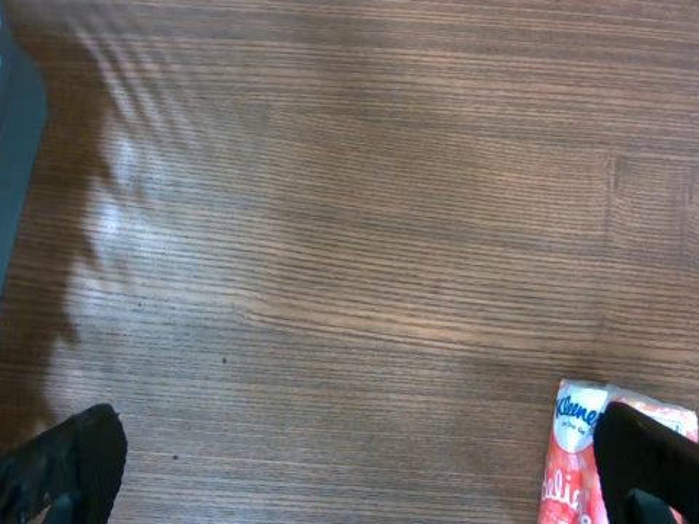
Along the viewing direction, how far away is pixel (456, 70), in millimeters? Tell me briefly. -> The distance between the lens and pixel (456, 70) is 226 millimeters.
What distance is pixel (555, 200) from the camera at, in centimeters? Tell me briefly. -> The distance from the camera to pixel (555, 200) is 21.7 centimeters.
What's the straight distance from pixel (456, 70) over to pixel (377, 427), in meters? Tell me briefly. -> The Euclidean distance from pixel (456, 70) to pixel (377, 427) measures 0.170 meters.
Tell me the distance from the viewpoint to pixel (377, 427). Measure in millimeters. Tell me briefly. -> The camera is separated from pixel (377, 427) by 205 millimeters.
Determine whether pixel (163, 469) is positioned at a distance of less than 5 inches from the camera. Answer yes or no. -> no
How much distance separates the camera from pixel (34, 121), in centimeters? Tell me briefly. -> Pixel (34, 121) appears at a camera distance of 21.6 centimeters.
